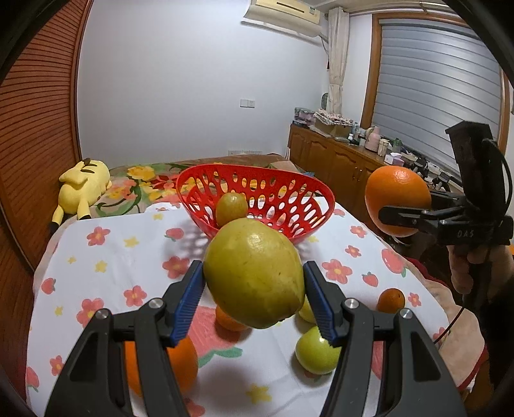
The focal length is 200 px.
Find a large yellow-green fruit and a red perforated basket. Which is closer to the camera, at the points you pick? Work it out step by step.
Large yellow-green fruit: pixel (252, 265), depth ≈ 9.7 cm
Red perforated basket: pixel (281, 200), depth ≈ 39.3 cm
Compare the depths: 9.7 < 39.3
Closer: large yellow-green fruit
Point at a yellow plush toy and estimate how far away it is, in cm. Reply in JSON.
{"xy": [97, 175], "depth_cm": 76.6}
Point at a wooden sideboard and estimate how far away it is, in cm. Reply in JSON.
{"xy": [345, 167], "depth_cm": 157.3}
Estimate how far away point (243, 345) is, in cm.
18.6
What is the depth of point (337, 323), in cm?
6.7
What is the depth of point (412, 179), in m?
0.154
